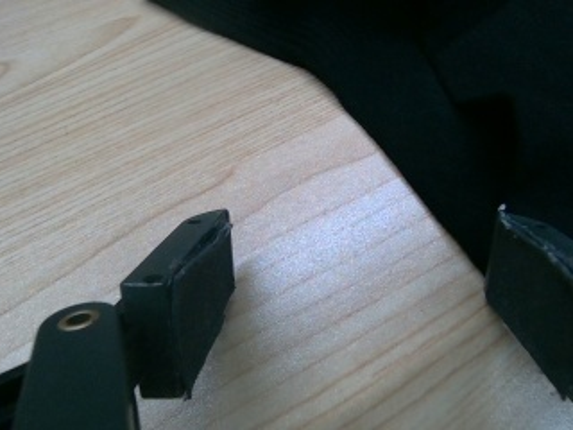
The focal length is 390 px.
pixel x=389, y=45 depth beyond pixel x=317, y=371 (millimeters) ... 46
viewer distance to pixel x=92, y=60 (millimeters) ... 158
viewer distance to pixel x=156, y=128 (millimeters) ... 137
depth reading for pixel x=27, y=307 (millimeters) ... 109
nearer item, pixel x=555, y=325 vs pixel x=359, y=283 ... pixel x=555, y=325
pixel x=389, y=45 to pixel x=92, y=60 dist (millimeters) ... 114
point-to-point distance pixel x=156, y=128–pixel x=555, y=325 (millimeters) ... 127
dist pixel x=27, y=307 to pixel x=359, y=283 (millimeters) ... 88
